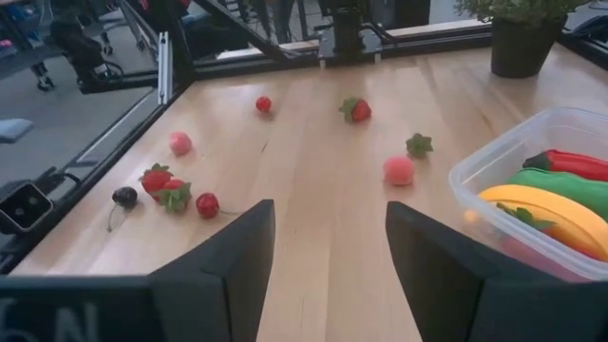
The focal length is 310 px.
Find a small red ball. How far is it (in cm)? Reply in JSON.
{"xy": [262, 104], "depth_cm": 50.6}
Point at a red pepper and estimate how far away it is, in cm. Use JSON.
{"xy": [587, 166], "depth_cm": 26.2}
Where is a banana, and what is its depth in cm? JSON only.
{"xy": [579, 231], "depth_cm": 20.6}
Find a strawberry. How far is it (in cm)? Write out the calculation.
Pixel: (157, 175)
Edge pixels: (147, 192), (161, 166)
Size in the image = sqrt((161 - 147)^2 + (192 - 166)^2) = 30 px
True size: about 3.5 cm
Distance = focal length * true size / size in the image = 310 * 3.5 / 30 = 36.2 cm
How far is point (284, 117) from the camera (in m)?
0.49
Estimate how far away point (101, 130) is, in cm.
297.8
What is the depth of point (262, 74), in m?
0.66
